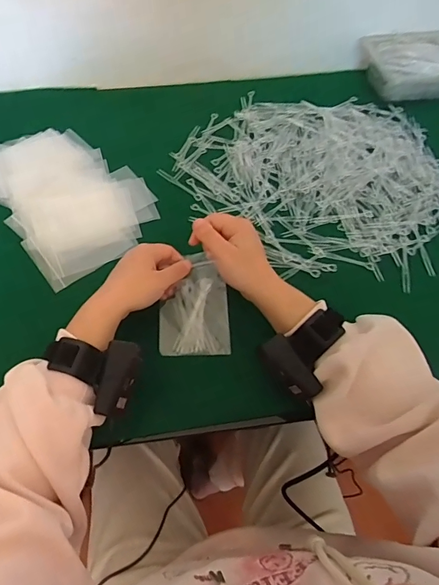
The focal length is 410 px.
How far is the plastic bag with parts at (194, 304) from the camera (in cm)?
48.2
